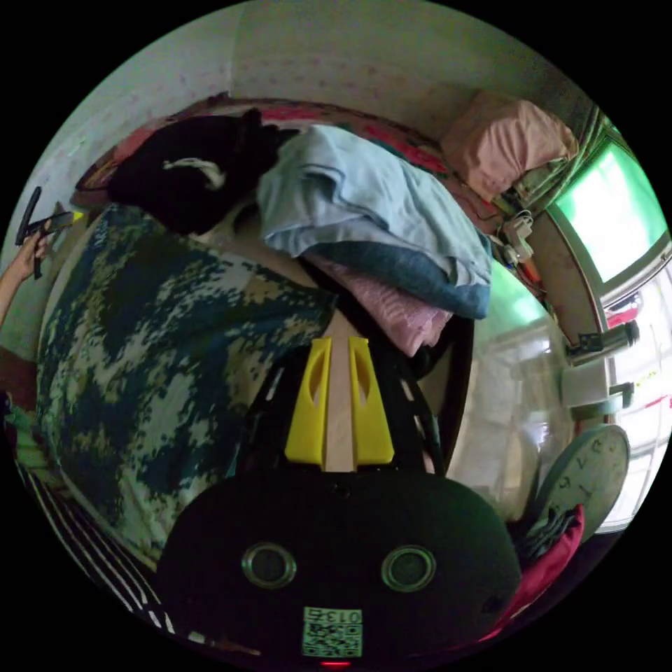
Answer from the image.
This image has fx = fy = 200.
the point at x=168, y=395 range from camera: 18.9 cm
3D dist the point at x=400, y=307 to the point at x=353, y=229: 12.2 cm
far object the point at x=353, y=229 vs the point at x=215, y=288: the point at x=215, y=288
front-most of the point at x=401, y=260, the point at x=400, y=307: the point at x=401, y=260
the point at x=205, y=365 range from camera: 21.1 cm
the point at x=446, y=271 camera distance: 18.8 cm
